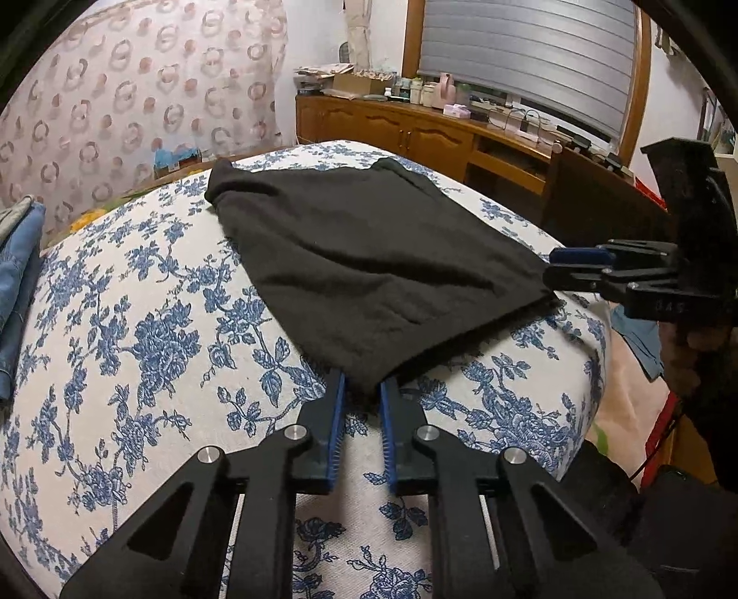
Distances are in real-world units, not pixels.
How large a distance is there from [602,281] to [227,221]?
0.909 feet

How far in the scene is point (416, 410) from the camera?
0.088 meters

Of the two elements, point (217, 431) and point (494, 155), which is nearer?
point (217, 431)

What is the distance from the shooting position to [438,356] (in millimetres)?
151

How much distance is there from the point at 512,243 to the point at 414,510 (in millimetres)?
218

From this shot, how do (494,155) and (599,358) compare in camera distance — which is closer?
(599,358)

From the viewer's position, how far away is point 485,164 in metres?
1.083

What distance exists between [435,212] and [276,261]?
14.9 cm

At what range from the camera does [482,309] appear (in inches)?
6.20

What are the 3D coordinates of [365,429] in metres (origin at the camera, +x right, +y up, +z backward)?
(0.001, -0.053, -0.120)

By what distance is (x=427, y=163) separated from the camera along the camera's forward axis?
129.3 centimetres

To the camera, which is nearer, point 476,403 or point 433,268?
point 476,403

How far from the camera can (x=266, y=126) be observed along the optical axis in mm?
1712

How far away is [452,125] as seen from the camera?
108.7 centimetres

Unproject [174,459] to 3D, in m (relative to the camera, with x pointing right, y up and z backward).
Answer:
(-0.086, -0.068, -0.096)

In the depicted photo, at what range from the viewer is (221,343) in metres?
0.143

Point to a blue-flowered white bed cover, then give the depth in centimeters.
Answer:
[139, 322], 14.3 centimeters

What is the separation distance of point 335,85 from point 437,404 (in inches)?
81.07
